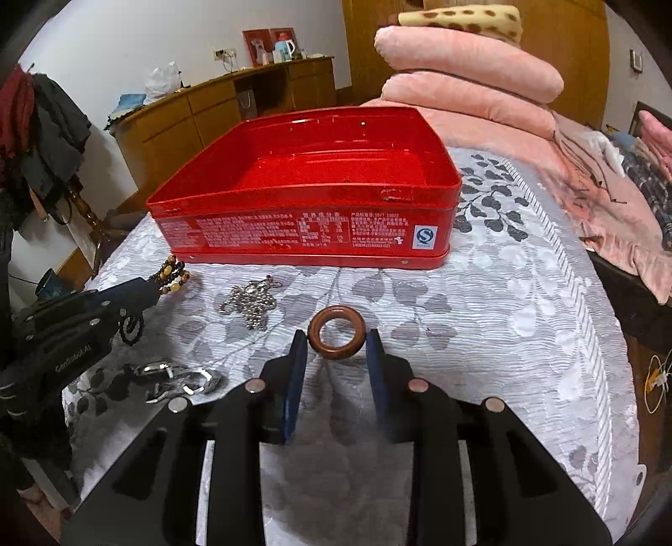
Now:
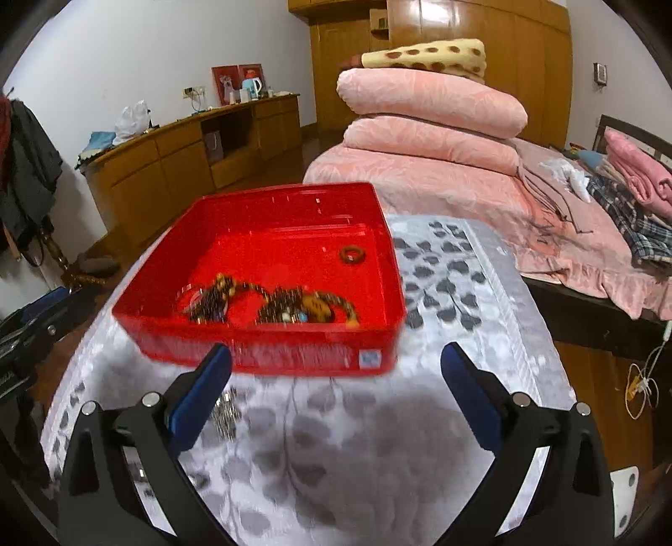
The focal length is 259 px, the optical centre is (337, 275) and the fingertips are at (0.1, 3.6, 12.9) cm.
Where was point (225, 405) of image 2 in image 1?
[259, 293]
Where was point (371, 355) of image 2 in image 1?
[426, 232]
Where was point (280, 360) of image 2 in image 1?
[328, 234]
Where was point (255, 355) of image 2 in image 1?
[300, 228]
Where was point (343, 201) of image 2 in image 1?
[389, 125]
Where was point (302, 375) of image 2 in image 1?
[348, 264]
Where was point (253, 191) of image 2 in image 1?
[297, 113]
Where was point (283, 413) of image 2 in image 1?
[324, 299]
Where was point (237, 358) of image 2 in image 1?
[279, 239]
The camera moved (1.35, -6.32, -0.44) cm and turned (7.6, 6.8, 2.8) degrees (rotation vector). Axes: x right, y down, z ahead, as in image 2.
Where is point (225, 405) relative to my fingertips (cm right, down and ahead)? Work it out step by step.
Same point in image 1: (259, 293)
Lens distortion: too large to triangulate
Estimated depth ≈ 17.2 cm
Right of the camera ≈ -8.8 cm
Down from the camera ≈ 10.3 cm
Offset = (right, down, depth) - fingertips = (-8.8, 10.3, 17.2) - (0.1, 3.6, 12.9) = (-8.9, 6.7, 4.3) cm
Between the fingers? no
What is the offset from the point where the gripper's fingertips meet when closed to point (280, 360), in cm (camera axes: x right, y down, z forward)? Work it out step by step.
Same point in image 1: (328, 234)
Lens distortion: small
Without the rotation = (328, 234) rotated by (-7.6, -6.8, -2.8) degrees = (296, 270)
Disparity in y = 270 - 360 = -90 px
Pixels from centre = 270 - 275 = -5 px
Depth = (focal length · move down - pixels from centre · move ahead) / disparity = (259 · (-6.32) - (-5) · (-0.44)) / (-90) = (-1636.88 - 2.2) / (-90) = -1639.08 / (-90) = 18.2 cm
Right of the camera ≈ -4.2 cm
Down from the camera ≈ 6.3 cm
Offset = (right, down, depth) - fingertips = (-4.2, 6.3, 18.2) - (0.1, 3.6, 12.9) = (-4.3, 2.7, 5.3) cm
Between the fingers? no
